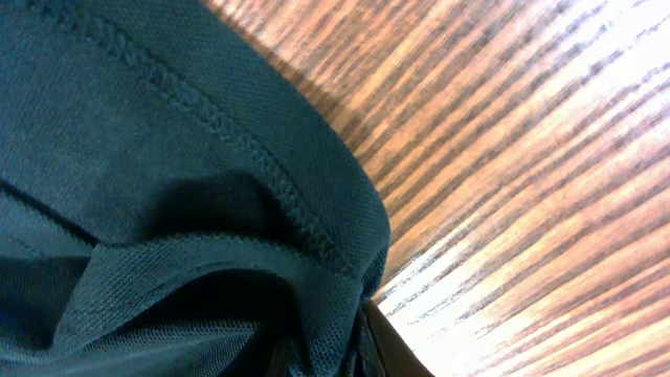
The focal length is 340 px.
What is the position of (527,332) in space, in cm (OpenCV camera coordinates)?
(5.7, 4.2, 9.8)

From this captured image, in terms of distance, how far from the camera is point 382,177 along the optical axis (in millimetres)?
75

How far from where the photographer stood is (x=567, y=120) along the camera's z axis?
6.6cm

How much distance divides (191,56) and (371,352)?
0.065 m

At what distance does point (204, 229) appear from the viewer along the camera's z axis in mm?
79

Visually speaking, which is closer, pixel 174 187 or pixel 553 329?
pixel 174 187

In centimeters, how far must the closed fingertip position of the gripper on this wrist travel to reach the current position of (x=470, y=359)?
4.9

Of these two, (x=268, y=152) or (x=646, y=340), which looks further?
(x=646, y=340)

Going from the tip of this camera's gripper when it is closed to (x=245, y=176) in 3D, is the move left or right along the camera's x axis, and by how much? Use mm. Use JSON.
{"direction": "left", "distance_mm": 18}

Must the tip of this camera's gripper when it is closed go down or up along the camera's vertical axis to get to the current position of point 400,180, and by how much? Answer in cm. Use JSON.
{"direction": "up", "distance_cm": 3.6}

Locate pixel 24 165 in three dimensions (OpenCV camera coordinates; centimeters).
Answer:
(-6.8, -0.5, 7.4)

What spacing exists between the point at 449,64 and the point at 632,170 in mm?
46

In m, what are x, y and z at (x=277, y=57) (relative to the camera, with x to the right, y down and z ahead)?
(-0.010, -0.024, 0.063)

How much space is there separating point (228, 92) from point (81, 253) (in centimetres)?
6.0

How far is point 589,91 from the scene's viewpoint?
6.3 cm

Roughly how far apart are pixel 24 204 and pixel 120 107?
38 millimetres

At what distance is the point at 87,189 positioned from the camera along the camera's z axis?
0.250 ft

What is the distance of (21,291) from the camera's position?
9.7cm

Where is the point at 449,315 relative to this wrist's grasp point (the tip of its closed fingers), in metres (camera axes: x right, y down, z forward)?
(0.034, 0.002, 0.001)

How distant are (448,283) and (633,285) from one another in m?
0.047

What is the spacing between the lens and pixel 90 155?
0.072 m

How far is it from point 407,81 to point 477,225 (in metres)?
0.039

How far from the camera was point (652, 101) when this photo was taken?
2.49 inches

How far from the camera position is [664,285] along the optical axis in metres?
0.086
